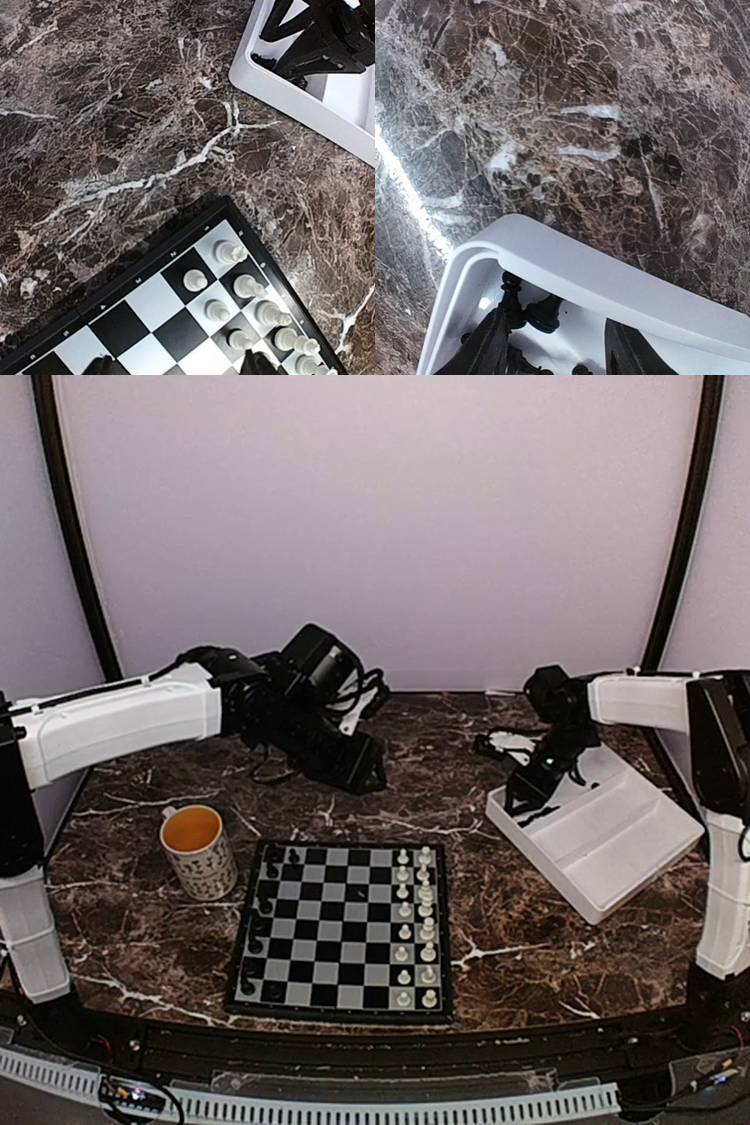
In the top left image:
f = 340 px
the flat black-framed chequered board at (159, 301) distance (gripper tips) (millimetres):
146
